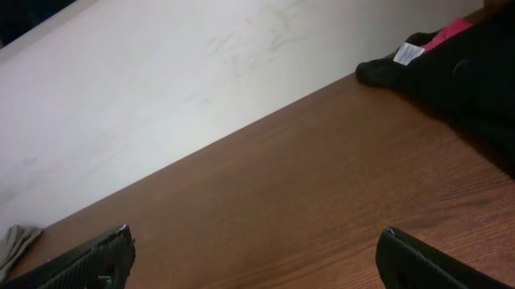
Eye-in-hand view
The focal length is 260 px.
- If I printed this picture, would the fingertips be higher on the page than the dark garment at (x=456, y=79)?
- No.
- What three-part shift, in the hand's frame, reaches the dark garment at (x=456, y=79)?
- Right 0.261 meters, up 0.007 meters, forward 0.271 meters.
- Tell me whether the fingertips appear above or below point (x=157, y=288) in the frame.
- Above.
